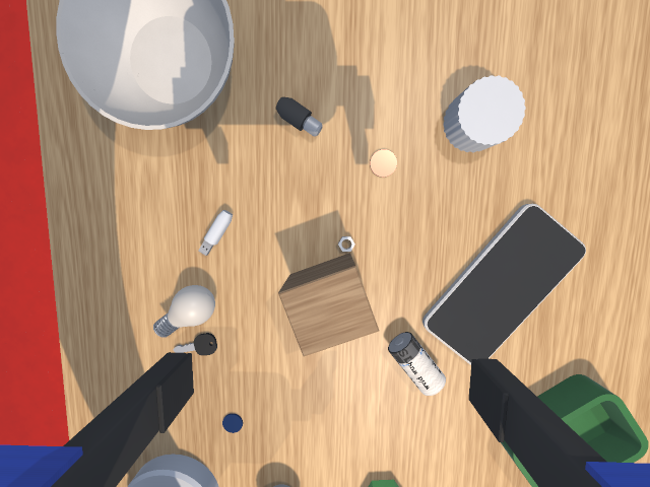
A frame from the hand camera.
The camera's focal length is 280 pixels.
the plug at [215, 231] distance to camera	24.5cm
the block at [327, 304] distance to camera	20.0cm
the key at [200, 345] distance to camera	26.7cm
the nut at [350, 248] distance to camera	25.0cm
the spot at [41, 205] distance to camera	96.6cm
